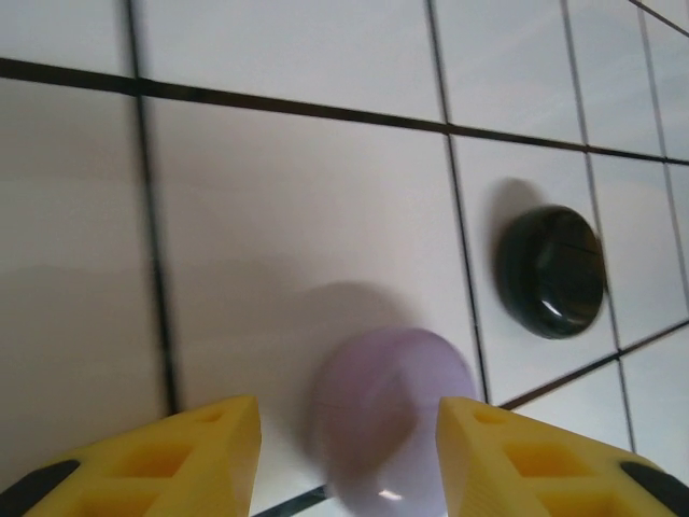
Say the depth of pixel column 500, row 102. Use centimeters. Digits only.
16.8

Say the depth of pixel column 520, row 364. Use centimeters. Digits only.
15.8

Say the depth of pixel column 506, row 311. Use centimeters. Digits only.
15.6

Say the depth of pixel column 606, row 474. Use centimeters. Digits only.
6.2

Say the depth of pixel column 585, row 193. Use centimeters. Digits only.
20.0

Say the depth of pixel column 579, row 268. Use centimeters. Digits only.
15.5

